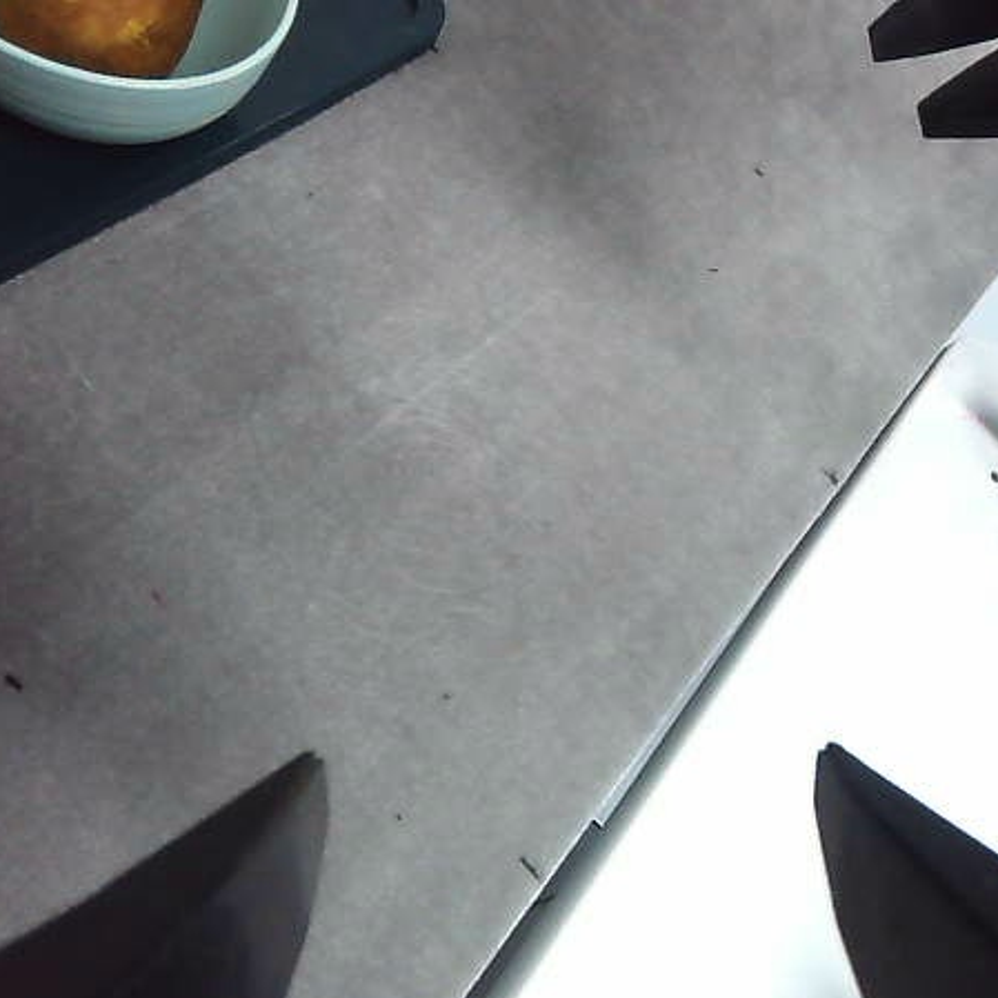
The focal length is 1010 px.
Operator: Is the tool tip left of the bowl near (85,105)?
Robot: no
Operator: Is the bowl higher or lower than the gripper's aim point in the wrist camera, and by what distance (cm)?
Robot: About 8.4 cm up.
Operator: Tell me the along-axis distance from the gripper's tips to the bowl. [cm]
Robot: Something like 20.6 cm.
